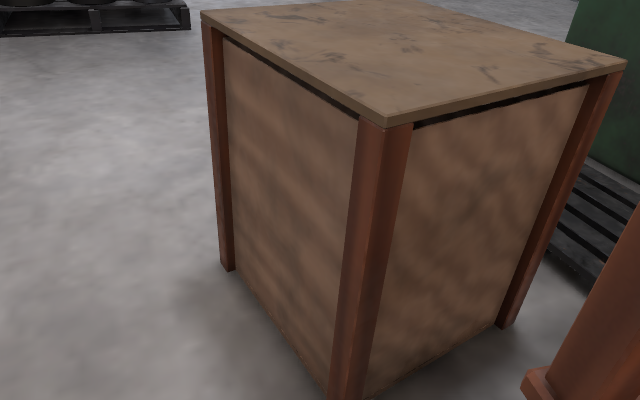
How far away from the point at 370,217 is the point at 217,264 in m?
0.620

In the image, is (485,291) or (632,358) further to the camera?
(485,291)

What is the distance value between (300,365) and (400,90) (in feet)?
1.787

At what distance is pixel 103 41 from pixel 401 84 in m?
2.349

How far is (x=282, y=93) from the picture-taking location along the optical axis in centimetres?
61.0

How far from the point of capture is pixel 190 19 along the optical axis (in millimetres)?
2875

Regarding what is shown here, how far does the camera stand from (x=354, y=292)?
0.549 m

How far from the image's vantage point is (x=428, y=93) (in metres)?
0.469

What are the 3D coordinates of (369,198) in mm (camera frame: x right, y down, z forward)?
(51, -2, 471)

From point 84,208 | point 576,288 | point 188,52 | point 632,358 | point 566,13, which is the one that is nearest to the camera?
point 632,358

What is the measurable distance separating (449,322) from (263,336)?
0.342 metres

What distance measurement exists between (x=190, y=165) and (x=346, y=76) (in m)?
0.968

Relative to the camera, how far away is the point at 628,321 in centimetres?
22.8

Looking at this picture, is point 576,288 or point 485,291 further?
point 576,288

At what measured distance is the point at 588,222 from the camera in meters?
1.159

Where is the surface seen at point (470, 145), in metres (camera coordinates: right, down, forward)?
(0.182, -0.066, 0.551)

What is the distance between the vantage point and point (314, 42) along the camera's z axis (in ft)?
1.987

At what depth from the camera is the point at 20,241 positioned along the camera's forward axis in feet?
3.416

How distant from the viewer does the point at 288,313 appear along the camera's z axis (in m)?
0.806

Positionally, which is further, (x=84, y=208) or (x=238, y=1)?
(x=238, y=1)

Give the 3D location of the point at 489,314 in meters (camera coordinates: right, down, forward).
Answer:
(0.327, 0.221, 0.877)

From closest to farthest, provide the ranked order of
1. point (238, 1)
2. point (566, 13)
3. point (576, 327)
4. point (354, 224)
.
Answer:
point (576, 327) < point (354, 224) < point (238, 1) < point (566, 13)

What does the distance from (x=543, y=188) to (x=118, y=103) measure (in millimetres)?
1536
